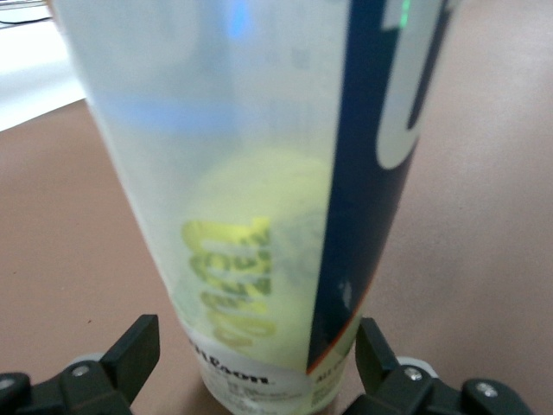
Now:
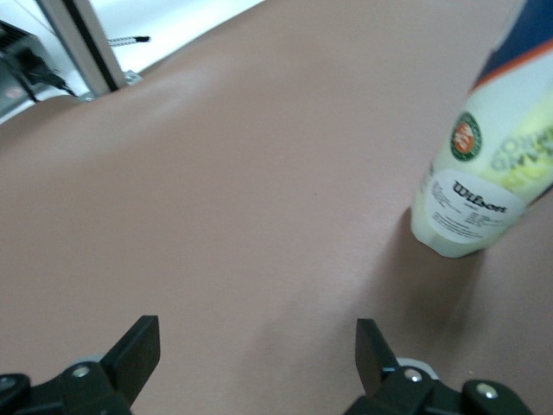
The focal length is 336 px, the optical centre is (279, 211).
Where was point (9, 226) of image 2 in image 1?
out of view
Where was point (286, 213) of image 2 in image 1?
[25, 360]
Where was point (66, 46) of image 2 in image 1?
out of view
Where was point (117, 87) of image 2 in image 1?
out of view
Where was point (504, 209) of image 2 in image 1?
[265, 380]
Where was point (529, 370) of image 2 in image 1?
out of view
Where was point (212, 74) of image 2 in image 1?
[26, 158]
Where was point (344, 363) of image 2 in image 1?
out of view
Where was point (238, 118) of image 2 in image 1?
[29, 212]
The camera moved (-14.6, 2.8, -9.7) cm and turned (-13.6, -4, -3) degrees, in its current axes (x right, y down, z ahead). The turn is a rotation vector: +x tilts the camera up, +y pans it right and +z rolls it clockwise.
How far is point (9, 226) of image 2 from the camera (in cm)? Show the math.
Match in image 1: out of view, so can't triangulate
Estimated depth: about 31.7 cm
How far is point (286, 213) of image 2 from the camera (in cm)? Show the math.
Match in image 1: (25, 360)
Lens distortion: small
Corrected for the turn = (25, 360) rotated by (13.6, 4, 3) degrees = (70, 257)
Disparity in x = 70 - 286 = -216 px
Pixels from centre = 70 - 279 = -209 px
Depth = (focal length * move right - pixels from centre * move ahead) / disparity = (336 * (-14.6) - (-209) * (-9.7)) / (-216) = (-4905.6 - 2027.3) / (-216) = -6932.9 / (-216) = 32.1 cm
